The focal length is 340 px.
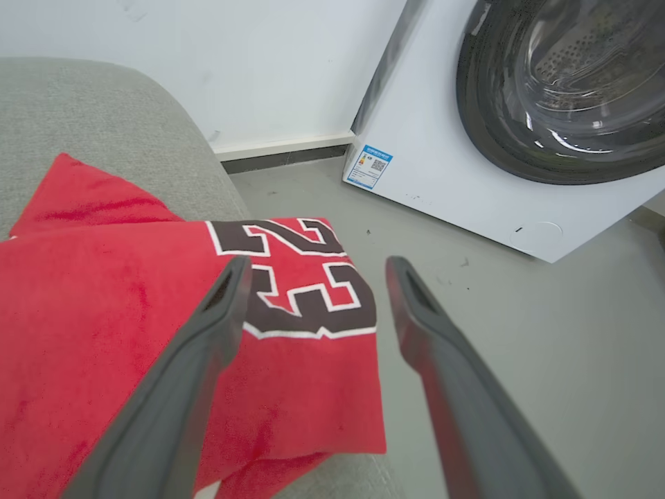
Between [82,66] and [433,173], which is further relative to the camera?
[433,173]

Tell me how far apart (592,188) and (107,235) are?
0.875 meters

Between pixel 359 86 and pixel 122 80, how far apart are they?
59.7cm

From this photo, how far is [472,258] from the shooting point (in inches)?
35.35

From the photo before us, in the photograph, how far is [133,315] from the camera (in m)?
0.133

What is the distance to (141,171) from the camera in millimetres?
233

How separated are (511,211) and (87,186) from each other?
0.857 metres

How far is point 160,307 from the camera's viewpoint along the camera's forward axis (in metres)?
0.138

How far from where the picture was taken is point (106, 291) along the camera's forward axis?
135mm

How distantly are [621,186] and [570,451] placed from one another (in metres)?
0.537

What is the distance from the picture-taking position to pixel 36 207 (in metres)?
0.161

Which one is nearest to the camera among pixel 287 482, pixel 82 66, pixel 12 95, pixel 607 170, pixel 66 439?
pixel 66 439

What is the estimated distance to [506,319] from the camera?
2.699 ft

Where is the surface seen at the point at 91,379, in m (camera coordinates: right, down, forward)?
(-0.089, 0.048, 0.119)

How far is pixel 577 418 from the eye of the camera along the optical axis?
73.0cm

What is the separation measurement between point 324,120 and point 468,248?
0.500 m

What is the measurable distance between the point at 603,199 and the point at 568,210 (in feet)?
0.221

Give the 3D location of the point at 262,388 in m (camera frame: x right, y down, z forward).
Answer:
(-0.029, 0.059, 0.142)

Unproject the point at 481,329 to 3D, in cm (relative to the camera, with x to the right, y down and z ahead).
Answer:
(33.4, 17.9, 78.0)

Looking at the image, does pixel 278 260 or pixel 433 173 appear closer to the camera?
pixel 278 260

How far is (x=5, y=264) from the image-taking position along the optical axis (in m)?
0.132

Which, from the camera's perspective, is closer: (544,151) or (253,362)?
(253,362)

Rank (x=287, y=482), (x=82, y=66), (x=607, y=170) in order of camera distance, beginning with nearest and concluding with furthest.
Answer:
(x=287, y=482), (x=82, y=66), (x=607, y=170)
